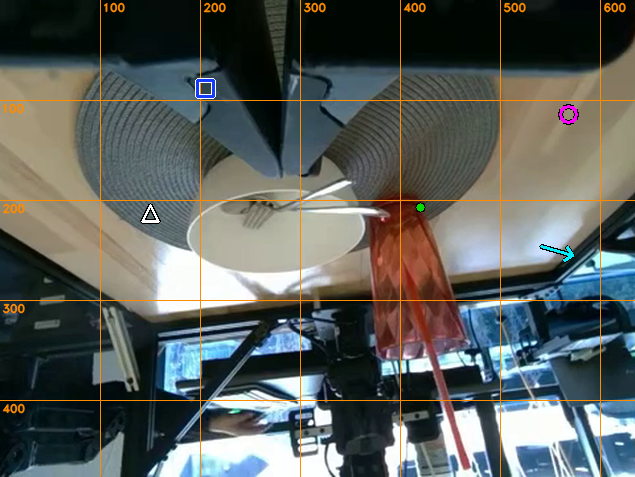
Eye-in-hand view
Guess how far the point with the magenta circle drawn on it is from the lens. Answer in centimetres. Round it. 37 cm
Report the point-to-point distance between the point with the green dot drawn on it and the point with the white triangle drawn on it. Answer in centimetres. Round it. 28 cm
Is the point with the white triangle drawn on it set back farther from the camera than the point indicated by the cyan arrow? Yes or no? no
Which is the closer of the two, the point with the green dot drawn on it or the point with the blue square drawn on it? the point with the blue square drawn on it
